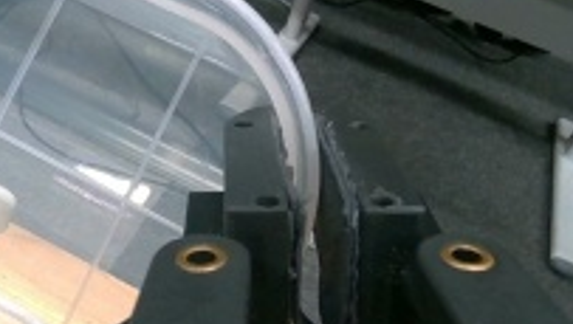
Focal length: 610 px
Checking point [549, 26] against point [447, 83], the farther from the camera turns out to be point [447, 83].
Comparing how far point [311, 1] and point [441, 269] are from the camera, the nearer is point [441, 269].
The camera sees point [469, 94] at a depth of 1.7m.
The camera depth at point [467, 167] is 1.5m.
The camera depth at point [413, 173] is 1.4m.
